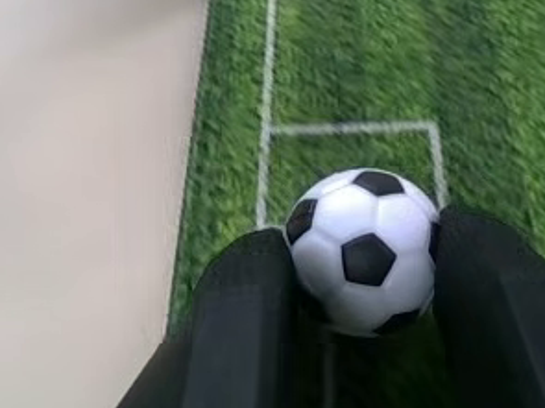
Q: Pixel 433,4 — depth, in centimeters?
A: 15.0
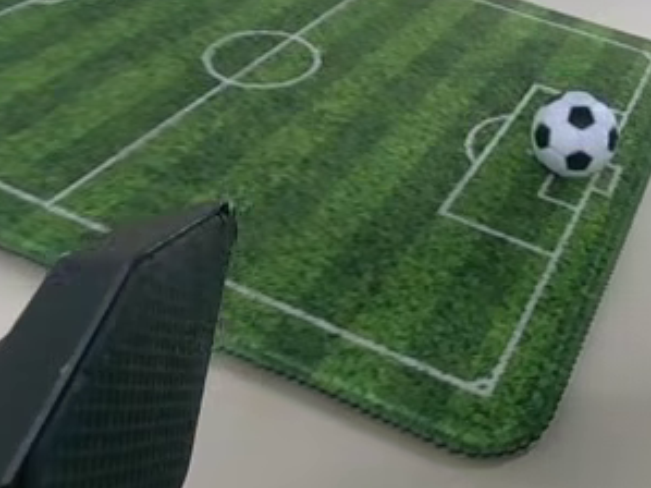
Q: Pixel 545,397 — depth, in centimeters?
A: 16.1
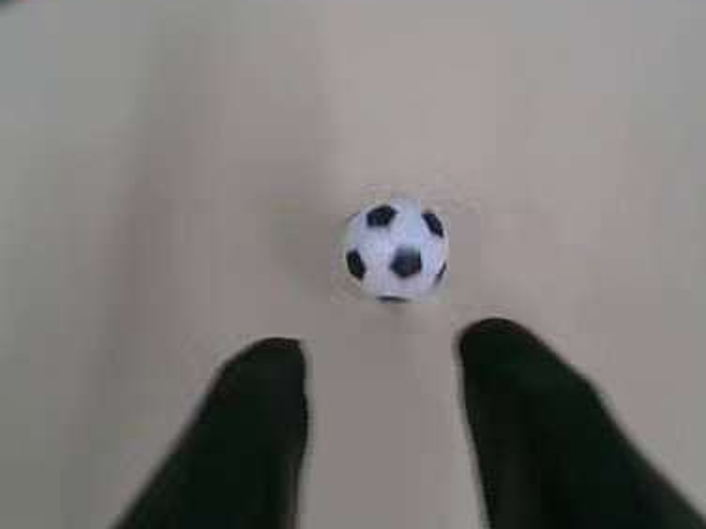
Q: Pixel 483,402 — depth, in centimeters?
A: 8.6
